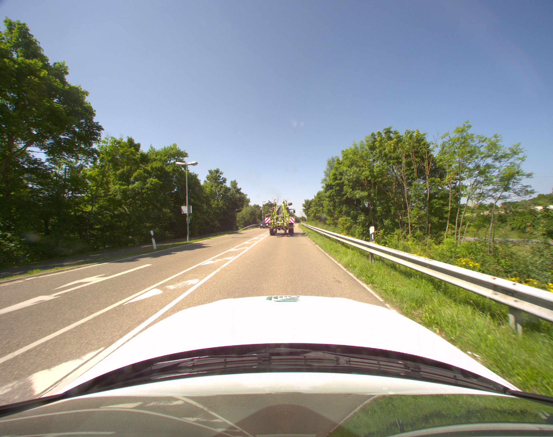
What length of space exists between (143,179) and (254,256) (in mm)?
16628

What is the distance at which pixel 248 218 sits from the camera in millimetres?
55328

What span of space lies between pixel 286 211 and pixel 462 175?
11.9 metres

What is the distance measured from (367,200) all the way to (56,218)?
69.3 feet

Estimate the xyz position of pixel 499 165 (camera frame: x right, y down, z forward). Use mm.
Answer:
(10453, -2446, 9855)

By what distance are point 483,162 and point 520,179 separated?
168 cm

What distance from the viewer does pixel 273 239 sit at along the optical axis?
15.6 meters

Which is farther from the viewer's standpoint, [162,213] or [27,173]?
[162,213]

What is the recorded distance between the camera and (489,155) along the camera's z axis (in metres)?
9.98

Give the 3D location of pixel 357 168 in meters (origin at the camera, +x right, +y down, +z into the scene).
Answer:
(6.54, -4.10, 17.61)

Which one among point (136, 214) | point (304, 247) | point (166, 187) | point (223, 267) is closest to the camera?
point (223, 267)

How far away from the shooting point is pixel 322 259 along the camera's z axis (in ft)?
24.6

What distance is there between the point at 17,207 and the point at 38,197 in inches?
43.6

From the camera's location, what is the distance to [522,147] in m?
9.52

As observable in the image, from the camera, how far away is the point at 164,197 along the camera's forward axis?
62.6 ft

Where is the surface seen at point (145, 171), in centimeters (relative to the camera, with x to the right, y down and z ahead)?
(-1162, -392, 1788)

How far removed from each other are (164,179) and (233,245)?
1139 centimetres

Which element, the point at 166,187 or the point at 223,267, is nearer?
the point at 223,267

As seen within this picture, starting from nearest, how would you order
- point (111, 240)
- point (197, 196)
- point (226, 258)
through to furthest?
point (226, 258)
point (111, 240)
point (197, 196)

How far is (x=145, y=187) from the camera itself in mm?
17254

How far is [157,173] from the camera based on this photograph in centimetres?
1811

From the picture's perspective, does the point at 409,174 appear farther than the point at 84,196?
No

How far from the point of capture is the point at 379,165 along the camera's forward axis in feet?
48.2
